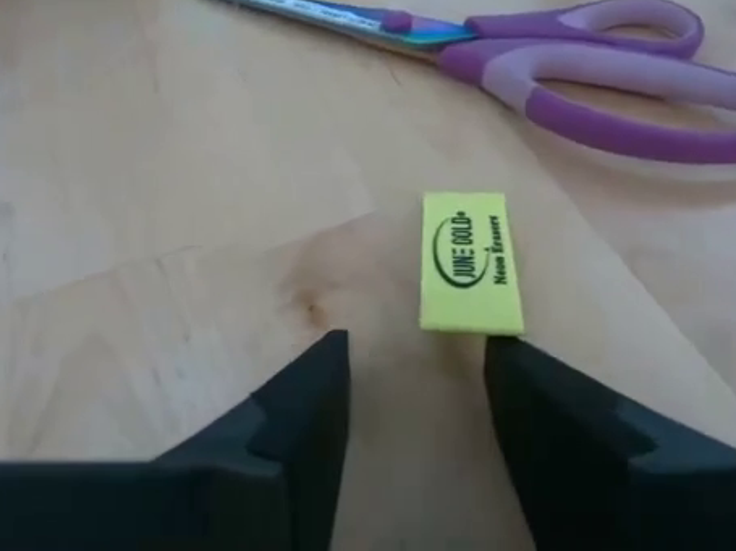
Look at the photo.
Is the tool tip left of the purple-handled scissors at [579, 67]?

yes

What is the separation between the fingertips and the small yellow eraser at [466, 264]?

23 mm

From the fingertips, how far forward (along the gripper axis) is the purple-handled scissors at [579, 67]?

48 mm

Compute the up-down displacement of the purple-handled scissors at [579, 67] from the gripper's pointing axis in the gripper frame.

up: 58 mm

